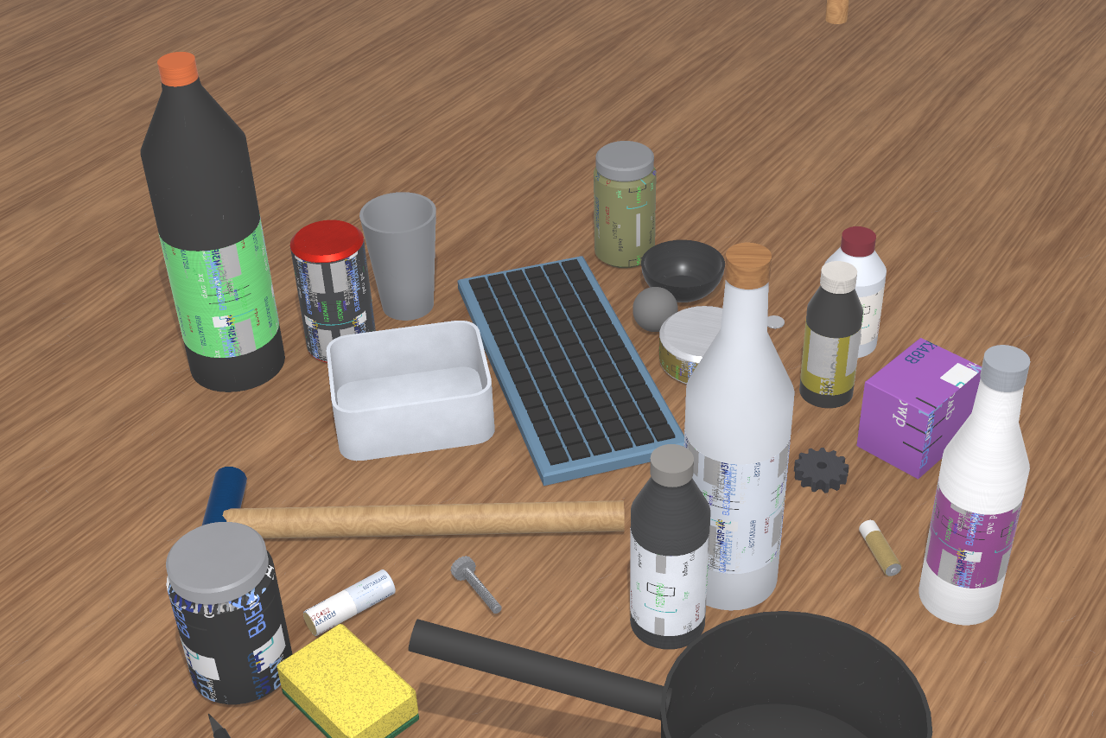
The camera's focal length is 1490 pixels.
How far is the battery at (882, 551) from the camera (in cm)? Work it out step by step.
Real span ~ 5.0 cm
Edge pixels: (864, 522), (896, 574)
Span in the image = sqrt((896 - 864)**2 + (574 - 522)**2) = 61 px
Depth = focal length * real span / span in the image = 1490 * 5.0 / 61 = 122.1 cm
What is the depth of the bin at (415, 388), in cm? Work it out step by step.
Real span ~ 14.6 cm
Edge pixels: (332, 400), (489, 378)
Span in the image = sqrt((489 - 332)**2 + (400 - 378)**2) = 159 px
Depth = focal length * real span / span in the image = 1490 * 14.6 / 159 = 136.8 cm
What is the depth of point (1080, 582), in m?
1.15
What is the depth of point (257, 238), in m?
1.30
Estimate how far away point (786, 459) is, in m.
1.07
